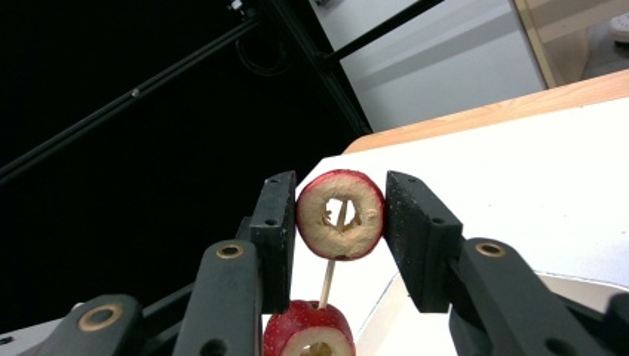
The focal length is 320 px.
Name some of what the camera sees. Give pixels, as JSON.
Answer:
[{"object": "skewer", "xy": [328, 272]}]

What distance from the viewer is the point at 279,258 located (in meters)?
0.07

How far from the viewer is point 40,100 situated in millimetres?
953

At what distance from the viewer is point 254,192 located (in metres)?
1.38

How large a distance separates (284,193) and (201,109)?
1264 mm

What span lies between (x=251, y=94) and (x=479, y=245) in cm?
140.0

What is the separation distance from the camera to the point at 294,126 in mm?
1514

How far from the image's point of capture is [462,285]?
0.07 meters

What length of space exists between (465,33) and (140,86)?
4.218 ft

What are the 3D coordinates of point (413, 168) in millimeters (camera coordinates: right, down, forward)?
(124, -11, 402)

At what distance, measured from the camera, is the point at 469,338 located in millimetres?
64

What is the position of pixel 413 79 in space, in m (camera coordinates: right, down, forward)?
(0.490, -0.485, 1.590)

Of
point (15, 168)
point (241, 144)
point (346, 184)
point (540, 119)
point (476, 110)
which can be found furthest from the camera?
point (241, 144)

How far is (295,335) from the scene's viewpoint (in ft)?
0.30

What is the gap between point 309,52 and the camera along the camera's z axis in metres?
1.46

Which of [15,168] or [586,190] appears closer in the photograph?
[586,190]

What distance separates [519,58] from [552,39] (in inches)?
4.51

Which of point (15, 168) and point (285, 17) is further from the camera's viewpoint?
point (285, 17)
